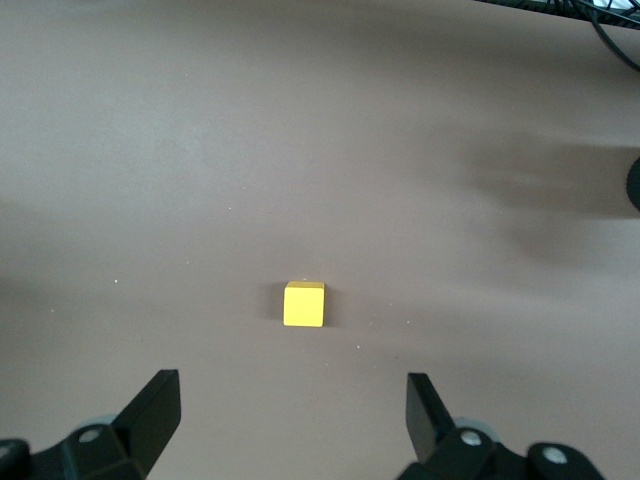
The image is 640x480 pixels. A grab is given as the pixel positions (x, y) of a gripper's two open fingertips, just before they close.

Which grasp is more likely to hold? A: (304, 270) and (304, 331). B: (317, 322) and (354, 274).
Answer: A

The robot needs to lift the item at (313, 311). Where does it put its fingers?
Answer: [[279, 301], [330, 301]]

